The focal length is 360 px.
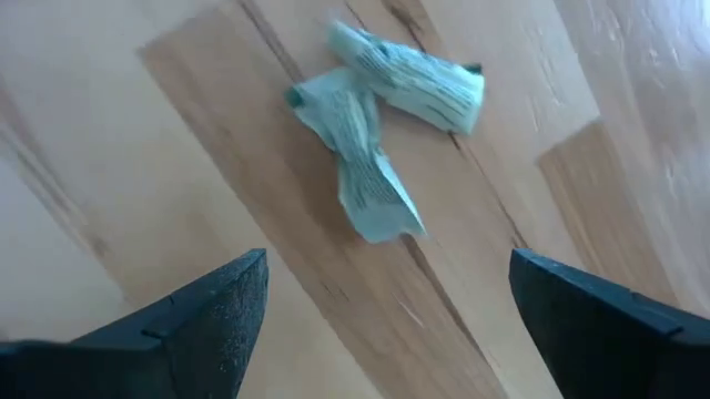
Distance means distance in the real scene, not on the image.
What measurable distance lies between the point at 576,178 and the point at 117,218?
0.168 m

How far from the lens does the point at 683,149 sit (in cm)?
14.7

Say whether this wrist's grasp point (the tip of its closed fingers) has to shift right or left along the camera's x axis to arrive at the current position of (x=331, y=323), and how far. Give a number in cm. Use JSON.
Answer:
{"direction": "left", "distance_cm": 2.2}

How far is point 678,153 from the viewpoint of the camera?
5.79 inches

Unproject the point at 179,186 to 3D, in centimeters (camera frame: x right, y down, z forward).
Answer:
(-6.0, -0.5, 12.0)

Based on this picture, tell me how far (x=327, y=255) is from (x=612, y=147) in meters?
0.120

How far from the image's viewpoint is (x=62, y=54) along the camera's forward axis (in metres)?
0.108

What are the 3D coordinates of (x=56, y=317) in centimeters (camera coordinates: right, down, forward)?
(-10.3, 4.0, 12.1)

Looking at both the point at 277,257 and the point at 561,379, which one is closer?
the point at 561,379

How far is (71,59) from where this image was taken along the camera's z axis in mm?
109

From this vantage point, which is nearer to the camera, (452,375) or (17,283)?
(17,283)

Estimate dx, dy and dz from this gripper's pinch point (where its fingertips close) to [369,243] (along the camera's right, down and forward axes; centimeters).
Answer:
(-0.7, -0.3, 2.4)

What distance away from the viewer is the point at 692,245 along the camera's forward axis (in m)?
0.156

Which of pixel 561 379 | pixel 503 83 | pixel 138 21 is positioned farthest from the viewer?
pixel 503 83

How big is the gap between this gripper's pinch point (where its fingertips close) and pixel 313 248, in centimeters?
3.5

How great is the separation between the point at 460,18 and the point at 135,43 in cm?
10.6

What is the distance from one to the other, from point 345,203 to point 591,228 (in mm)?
103

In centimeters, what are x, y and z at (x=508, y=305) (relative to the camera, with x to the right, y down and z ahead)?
(6.0, 4.3, 14.7)

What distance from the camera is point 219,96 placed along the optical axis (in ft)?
0.383

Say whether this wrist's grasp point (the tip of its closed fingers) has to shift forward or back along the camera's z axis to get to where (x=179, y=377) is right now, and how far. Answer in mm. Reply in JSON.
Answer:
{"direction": "back", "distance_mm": 47}

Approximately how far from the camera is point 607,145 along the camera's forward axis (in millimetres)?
141

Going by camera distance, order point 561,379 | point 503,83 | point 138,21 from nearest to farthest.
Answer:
point 561,379 → point 138,21 → point 503,83

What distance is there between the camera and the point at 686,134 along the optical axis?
0.146 metres

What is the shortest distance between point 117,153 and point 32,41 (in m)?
0.038

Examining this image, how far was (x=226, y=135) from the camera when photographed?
11.9cm

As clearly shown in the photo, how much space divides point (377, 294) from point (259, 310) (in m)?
0.053
